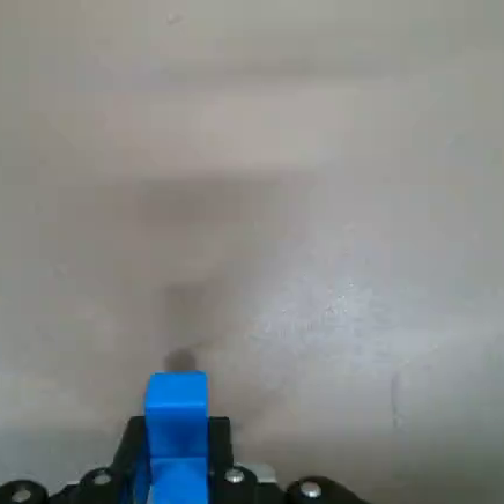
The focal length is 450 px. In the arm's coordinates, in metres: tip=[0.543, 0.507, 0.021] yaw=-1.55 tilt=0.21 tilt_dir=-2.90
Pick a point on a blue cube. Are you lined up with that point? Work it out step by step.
Blue cube: at (177, 405)
Spot straight below the gripper: (182, 436)
Gap right in the image: about -0.002 m
Gap up in the image: about 0.023 m
Image right, in the arm's axes = (cos(yaw), sin(yaw)) = (cos(-1.55), sin(-1.55)) = (0.021, -1.000)
Image up, in the arm's axes = (-sin(yaw), cos(yaw)) = (1.000, 0.021)
Move = gap right * image right + gap up * image up = -0.002 * (0.021, -1.000) + 0.023 * (1.000, 0.021) = (0.023, 0.002) m
New position = tip + move = (0.543, 0.507) + (0.023, 0.002) = (0.566, 0.509) m
Distance to move = sqrt(0.023^2 + 0.002^2) = 0.023 m
Lined up (within 0.02 m)? 0.023 >= 0.02, so no
